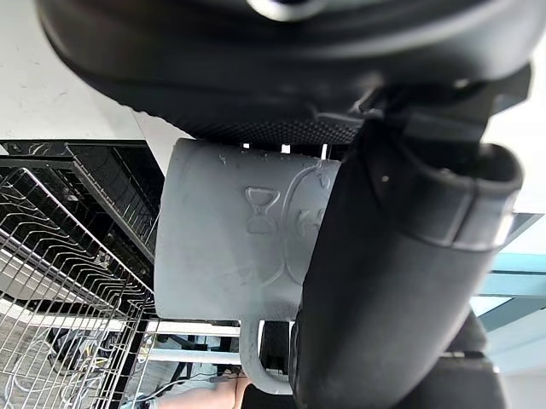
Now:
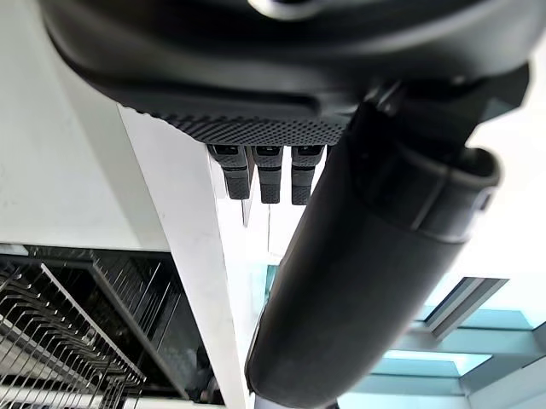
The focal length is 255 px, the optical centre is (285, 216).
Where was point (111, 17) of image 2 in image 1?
on the gripper
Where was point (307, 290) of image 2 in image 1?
on the gripper
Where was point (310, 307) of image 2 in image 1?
on the gripper
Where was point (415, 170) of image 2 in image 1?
on the gripper
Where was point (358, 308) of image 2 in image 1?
on the gripper
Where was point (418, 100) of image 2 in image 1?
on the gripper
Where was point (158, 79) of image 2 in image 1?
on the gripper
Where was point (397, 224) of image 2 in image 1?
on the gripper
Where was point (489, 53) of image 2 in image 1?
on the gripper
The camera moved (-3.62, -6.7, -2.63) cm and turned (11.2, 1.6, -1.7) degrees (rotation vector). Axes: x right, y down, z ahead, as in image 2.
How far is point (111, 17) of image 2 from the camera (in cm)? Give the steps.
Same point in image 1: it moves with the camera, so can't triangulate
Estimated depth ≈ 4.0 cm
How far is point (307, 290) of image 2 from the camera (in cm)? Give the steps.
Same point in image 1: it moves with the camera, so can't triangulate
Estimated depth ≈ 5.8 cm
